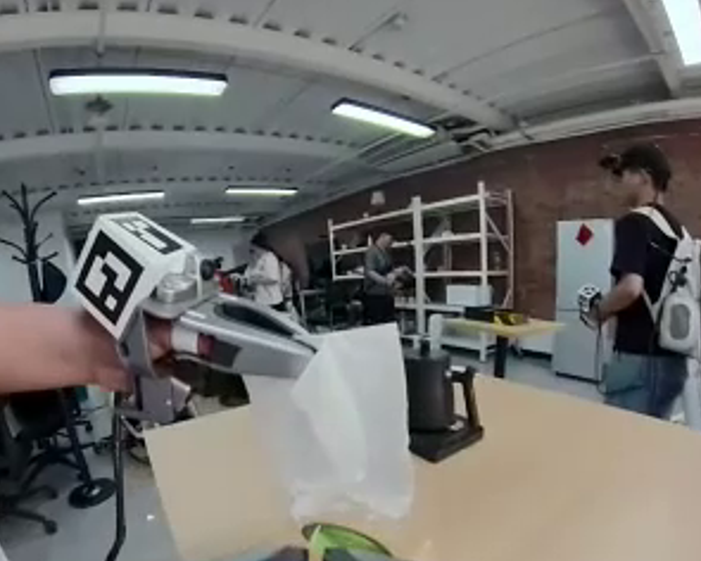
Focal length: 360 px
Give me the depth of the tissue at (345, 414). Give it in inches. 9.2
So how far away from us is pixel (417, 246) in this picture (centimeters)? 474.6
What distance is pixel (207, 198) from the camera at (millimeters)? 5206
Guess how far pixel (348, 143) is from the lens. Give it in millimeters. 4950
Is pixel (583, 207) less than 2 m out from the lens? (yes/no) No
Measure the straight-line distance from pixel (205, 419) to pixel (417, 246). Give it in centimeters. 417.6
